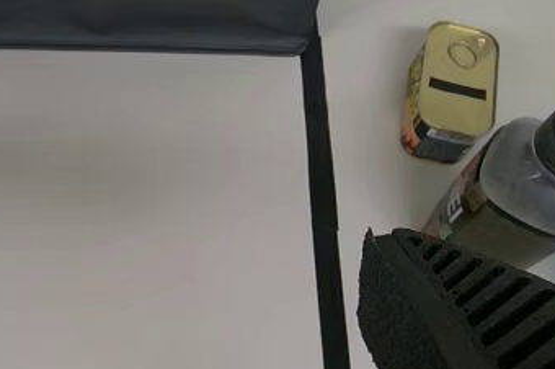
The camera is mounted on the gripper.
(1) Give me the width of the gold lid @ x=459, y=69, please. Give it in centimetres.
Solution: 5.5
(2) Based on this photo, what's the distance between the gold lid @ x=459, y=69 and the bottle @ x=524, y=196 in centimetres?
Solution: 17.2
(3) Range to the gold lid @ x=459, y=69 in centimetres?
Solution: 48.4
